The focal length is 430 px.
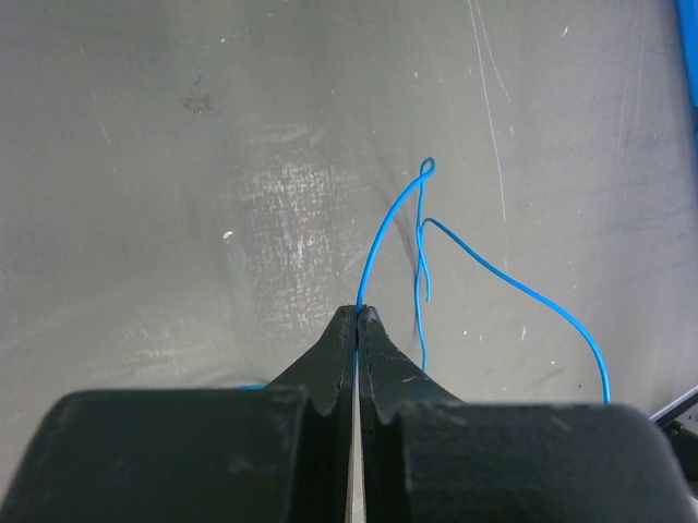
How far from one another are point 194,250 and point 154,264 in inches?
0.67

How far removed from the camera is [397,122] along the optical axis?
0.709 feet

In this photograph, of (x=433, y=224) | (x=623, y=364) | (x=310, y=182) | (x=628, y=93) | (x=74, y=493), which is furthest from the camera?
(x=623, y=364)

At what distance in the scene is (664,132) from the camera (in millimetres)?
342

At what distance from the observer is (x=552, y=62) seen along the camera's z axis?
261 mm

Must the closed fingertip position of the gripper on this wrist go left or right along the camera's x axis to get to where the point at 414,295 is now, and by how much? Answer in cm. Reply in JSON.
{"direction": "right", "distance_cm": 3.4}

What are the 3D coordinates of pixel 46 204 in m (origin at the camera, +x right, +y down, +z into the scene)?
(-0.111, -0.021, 0.152)

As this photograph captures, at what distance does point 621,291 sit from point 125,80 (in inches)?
15.48

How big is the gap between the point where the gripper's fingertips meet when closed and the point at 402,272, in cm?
9.7

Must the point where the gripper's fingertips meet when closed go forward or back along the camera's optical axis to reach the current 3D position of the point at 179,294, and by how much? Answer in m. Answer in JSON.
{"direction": "forward", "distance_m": 0.034}

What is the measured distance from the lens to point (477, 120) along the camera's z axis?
0.24 metres

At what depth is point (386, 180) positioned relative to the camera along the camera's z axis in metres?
0.22

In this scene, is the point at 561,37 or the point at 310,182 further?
the point at 561,37

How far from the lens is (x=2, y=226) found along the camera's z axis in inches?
5.79

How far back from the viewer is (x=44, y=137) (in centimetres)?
14.7

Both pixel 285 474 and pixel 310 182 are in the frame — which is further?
pixel 310 182

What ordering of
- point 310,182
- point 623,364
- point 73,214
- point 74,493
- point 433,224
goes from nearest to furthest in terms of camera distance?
point 74,493
point 73,214
point 310,182
point 433,224
point 623,364

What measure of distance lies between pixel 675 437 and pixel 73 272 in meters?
0.58

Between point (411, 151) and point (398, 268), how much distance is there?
6.4 centimetres

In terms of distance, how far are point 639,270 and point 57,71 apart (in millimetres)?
431

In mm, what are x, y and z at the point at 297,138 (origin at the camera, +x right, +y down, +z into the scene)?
(-26, -56, 192)

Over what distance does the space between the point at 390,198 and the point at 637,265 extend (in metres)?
0.28

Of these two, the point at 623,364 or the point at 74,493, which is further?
the point at 623,364

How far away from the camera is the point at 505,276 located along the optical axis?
0.29 metres

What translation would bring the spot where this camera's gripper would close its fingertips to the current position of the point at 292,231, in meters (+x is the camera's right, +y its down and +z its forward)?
(-0.030, -0.034, 0.053)

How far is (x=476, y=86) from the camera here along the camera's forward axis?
9.27 inches

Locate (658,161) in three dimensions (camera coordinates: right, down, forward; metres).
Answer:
(0.251, -0.083, 0.348)
